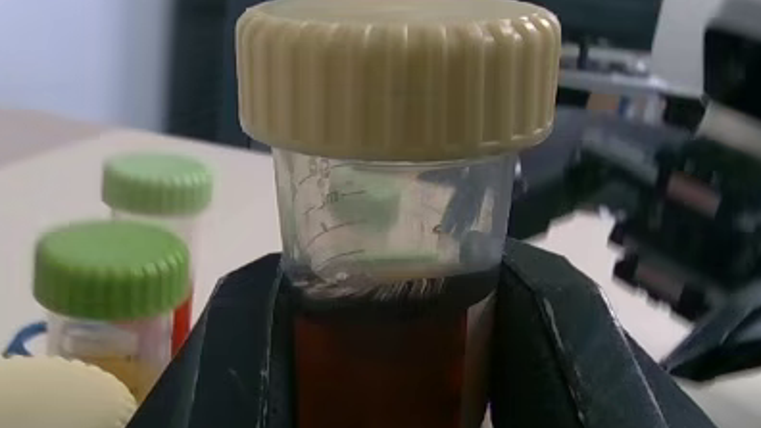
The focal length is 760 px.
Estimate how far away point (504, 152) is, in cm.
7.3
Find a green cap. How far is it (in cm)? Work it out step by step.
Position in the image: (98, 269)
Opposite edges: (35, 271), (187, 271)
Apparent span = 187 − 35 = 152 px
True span ≈ 3.5 cm
Distance from the camera = focal length × true span ÷ apparent span = 760 × 3.5 ÷ 152 = 17.5 cm
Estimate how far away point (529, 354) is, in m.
0.076
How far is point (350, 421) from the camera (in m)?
0.083
